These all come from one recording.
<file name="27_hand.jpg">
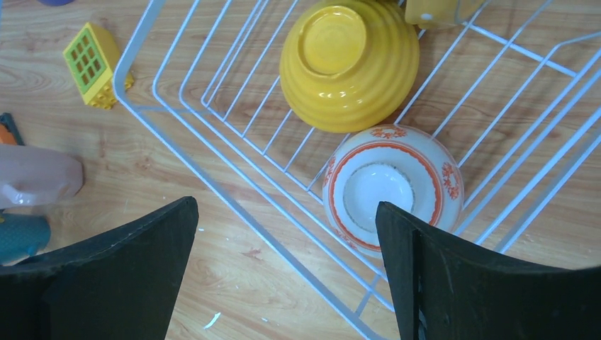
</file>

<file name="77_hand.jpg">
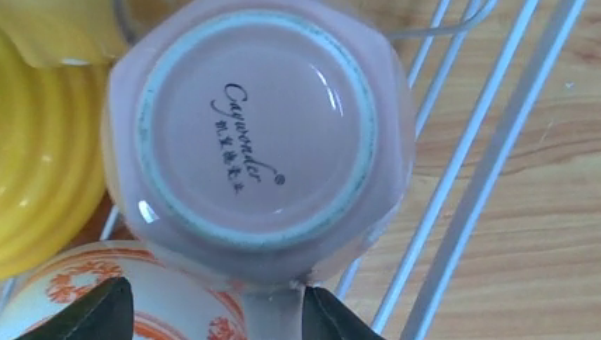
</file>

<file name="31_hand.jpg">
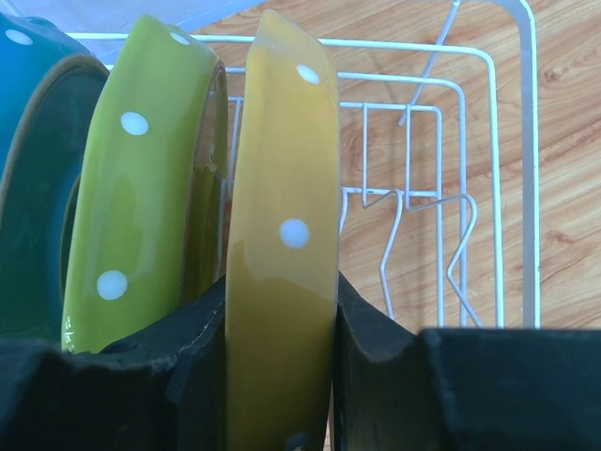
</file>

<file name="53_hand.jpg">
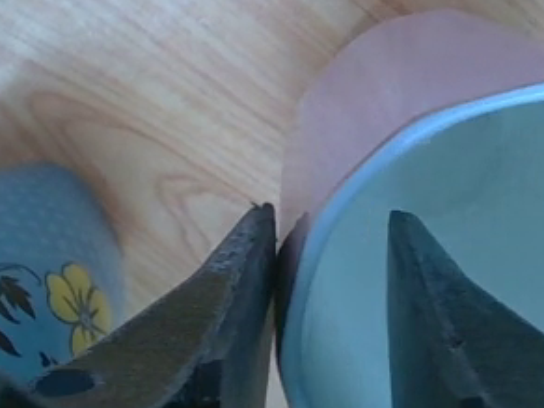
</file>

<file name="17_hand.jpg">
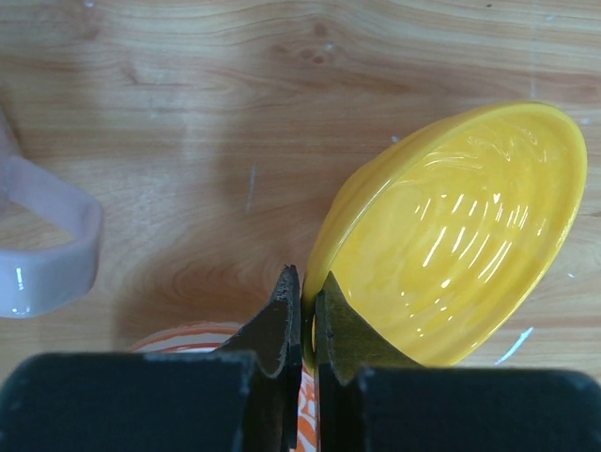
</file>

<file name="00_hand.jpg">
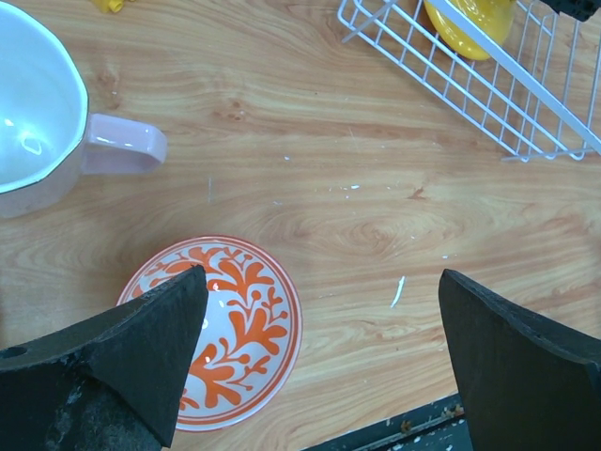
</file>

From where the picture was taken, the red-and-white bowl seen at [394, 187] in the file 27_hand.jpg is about 19.9 cm away.
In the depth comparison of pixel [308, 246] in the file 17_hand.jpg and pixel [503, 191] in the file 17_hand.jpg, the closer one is pixel [503, 191] in the file 17_hand.jpg.
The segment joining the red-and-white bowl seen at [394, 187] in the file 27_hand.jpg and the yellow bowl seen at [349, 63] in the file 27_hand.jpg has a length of 9.7 cm.
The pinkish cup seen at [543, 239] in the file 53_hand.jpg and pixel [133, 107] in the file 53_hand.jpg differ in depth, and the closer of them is the pinkish cup seen at [543, 239] in the file 53_hand.jpg.
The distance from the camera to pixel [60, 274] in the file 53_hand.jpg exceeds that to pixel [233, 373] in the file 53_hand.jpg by 9.7 cm.
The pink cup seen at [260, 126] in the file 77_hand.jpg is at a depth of 11.7 cm.
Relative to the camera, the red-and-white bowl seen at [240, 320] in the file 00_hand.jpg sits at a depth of 29.2 cm.
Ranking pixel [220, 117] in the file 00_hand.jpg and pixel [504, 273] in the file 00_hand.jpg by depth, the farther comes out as pixel [504, 273] in the file 00_hand.jpg.
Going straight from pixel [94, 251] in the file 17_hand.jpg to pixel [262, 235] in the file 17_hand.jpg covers 10.3 cm.
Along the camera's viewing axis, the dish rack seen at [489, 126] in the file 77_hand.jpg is 26.2 cm out.
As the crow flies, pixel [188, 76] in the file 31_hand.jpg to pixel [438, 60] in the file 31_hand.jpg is 25.0 cm.
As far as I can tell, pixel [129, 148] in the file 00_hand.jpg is 19.7 cm from the camera.
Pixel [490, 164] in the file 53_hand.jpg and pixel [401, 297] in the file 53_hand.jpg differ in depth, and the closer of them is pixel [401, 297] in the file 53_hand.jpg.
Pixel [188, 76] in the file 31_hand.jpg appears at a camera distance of 12.2 cm.
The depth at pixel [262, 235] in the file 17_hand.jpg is 19.5 cm.
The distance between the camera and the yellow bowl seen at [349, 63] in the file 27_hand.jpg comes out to 22.4 cm.
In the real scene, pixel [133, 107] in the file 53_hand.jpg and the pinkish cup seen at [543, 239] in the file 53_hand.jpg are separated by 11.7 cm, point to point.
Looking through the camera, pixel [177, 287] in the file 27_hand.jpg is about 12.5 cm away.
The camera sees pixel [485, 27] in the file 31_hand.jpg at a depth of 31.5 cm.
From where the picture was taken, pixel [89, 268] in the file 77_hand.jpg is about 20.1 cm away.
